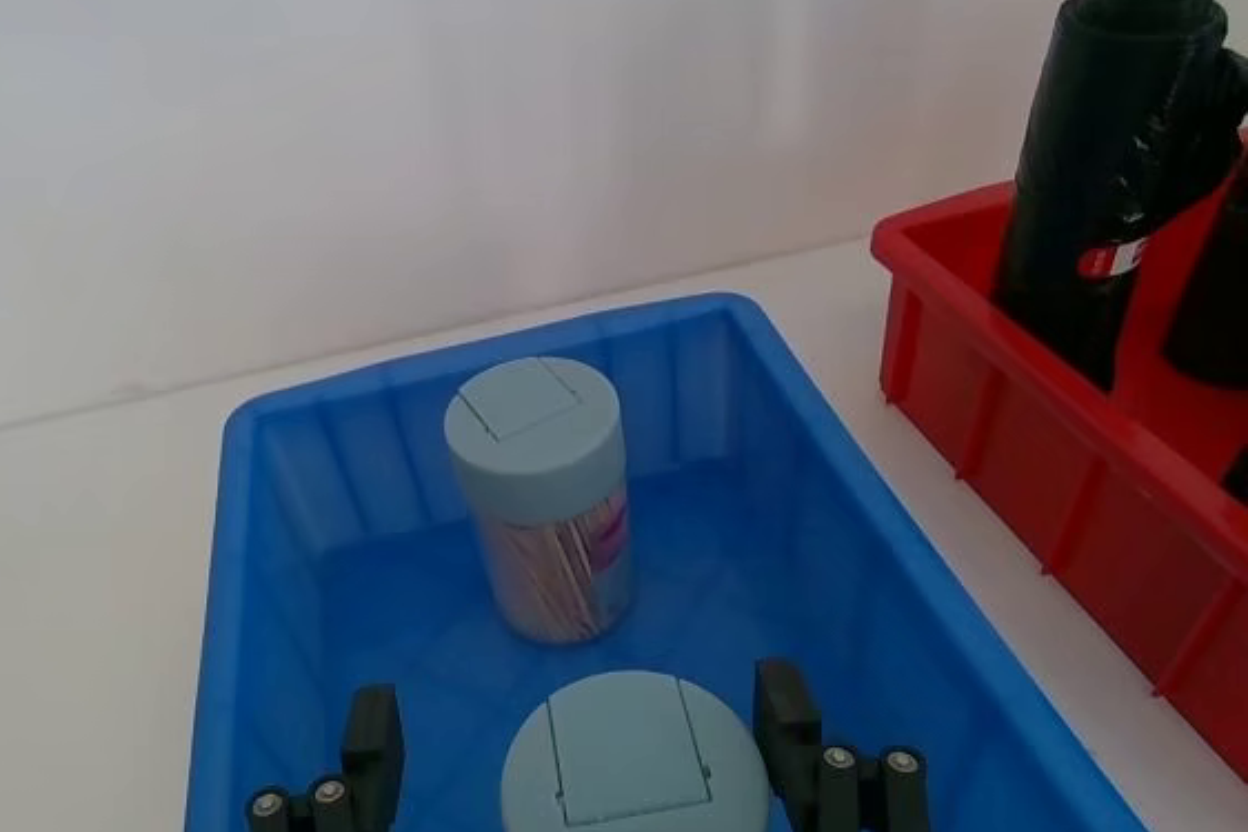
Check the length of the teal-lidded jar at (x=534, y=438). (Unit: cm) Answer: 8.6 centimetres
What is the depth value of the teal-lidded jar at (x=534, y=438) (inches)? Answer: 9.1 inches
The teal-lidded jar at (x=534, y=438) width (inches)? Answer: 1.7 inches
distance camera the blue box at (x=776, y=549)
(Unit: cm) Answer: 28.7 centimetres
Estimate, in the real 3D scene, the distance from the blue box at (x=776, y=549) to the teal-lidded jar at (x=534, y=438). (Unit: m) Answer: 0.104 metres
